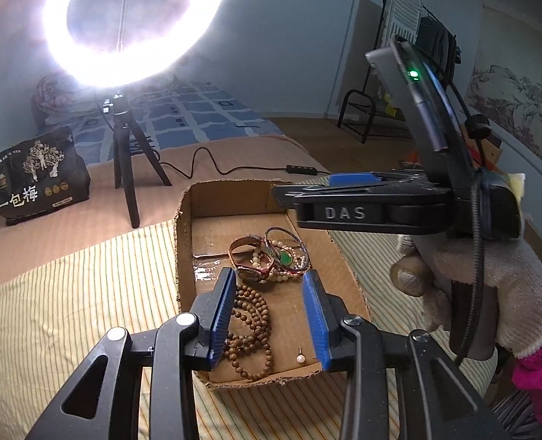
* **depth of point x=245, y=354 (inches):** 8
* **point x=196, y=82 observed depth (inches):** 50
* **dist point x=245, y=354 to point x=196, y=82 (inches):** 60
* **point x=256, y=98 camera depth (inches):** 65
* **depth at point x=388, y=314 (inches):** 11
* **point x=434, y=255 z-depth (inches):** 4
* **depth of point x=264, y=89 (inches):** 63
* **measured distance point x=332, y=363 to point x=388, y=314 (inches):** 10
